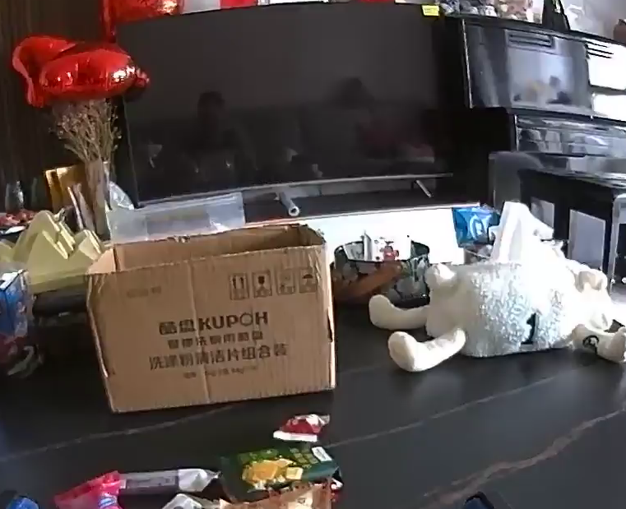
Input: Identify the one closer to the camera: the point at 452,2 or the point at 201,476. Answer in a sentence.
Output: The point at 201,476 sits closer.
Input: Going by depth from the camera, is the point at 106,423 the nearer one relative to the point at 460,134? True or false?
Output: true
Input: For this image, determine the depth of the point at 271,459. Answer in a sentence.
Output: The point at 271,459 sits about 0.373 m away.
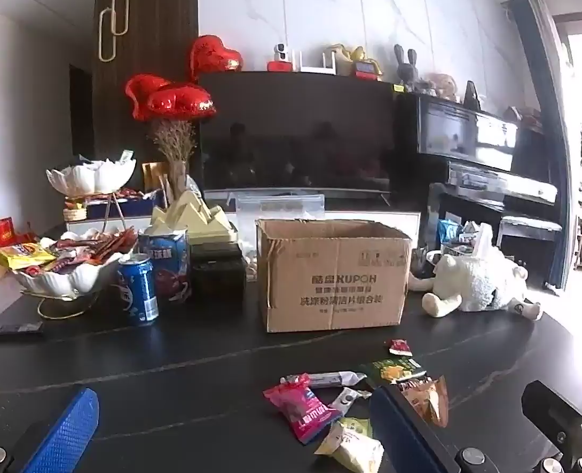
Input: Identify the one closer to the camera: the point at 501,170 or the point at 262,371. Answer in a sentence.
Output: The point at 262,371 sits closer.
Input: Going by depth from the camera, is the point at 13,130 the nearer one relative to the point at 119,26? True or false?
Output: false
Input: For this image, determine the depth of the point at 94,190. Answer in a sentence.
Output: The point at 94,190 sits about 0.569 m away.
